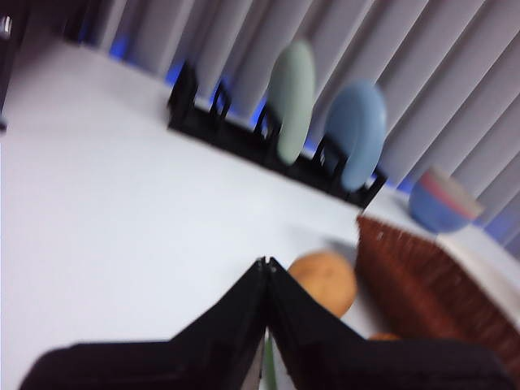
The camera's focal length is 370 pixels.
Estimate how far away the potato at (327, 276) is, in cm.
32.1
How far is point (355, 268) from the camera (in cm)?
48.8
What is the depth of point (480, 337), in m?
0.394
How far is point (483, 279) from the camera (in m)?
0.754
